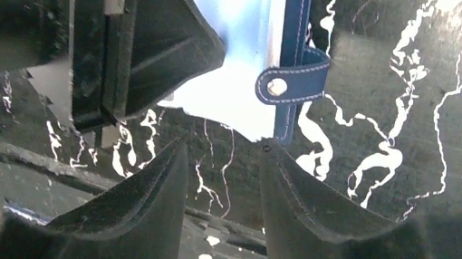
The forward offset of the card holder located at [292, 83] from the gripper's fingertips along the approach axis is 40 millimeters.
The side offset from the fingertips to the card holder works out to 33 millimeters to the right.
